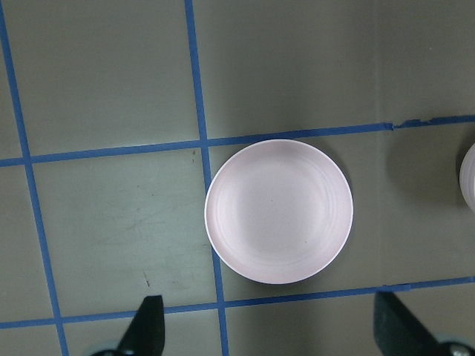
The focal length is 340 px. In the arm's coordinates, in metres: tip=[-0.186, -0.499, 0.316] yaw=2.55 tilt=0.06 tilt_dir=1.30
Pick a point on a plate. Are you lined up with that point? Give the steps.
Plate: pixel (279, 203)
Where the gripper would land: (244, 183)
Gap right in the picture: about 0.049 m
Gap up in the picture: about -0.030 m
Picture right, in the arm's axes = (cos(yaw), sin(yaw)) = (cos(2.55), sin(2.55)) = (-0.830, 0.558)
Picture up, in the arm's axes = (-sin(yaw), cos(yaw)) = (-0.558, -0.830)
Move = gap right * picture right + gap up * picture up = 0.049 * (-0.830, 0.558) + (-0.030) * (-0.558, -0.830) = (-0.024, 0.052) m
New position = tip + move = (-0.186, -0.499) + (-0.024, 0.052) = (-0.210, -0.447) m
Length of the move = sqrt((-0.024)^2 + 0.052^2) = 0.057 m
Lined up (within 0.02 m)? 0.057 >= 0.02, so no
